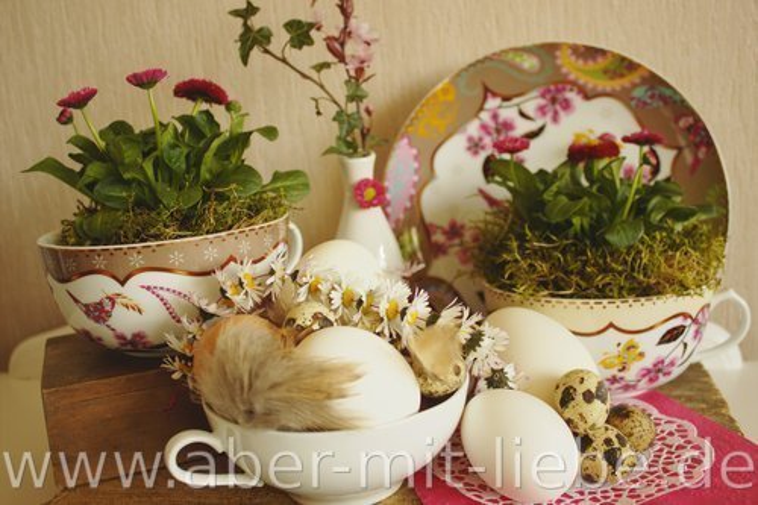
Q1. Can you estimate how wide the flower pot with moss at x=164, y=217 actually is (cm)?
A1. approximately 14.9 centimetres

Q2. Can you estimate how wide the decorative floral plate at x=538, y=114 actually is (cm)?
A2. approximately 20.8 centimetres

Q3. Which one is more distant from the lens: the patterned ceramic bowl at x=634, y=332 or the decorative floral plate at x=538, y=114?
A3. the decorative floral plate

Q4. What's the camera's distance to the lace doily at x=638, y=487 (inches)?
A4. approximately 19.2 inches

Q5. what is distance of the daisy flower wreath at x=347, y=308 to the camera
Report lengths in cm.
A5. approximately 50.4 centimetres

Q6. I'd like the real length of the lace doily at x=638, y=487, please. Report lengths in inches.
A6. approximately 5.4 inches

